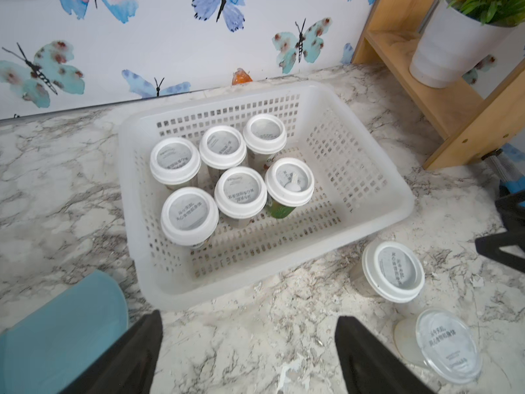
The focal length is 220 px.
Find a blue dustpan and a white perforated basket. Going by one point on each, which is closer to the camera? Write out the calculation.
Blue dustpan: pixel (44, 352), depth ≈ 26.2 cm
White perforated basket: pixel (361, 197), depth ≈ 33.2 cm
Compare the depths: 26.2 < 33.2
Answer: blue dustpan
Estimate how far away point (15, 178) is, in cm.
36.6
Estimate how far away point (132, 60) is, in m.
0.45
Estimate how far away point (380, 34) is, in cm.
56.3
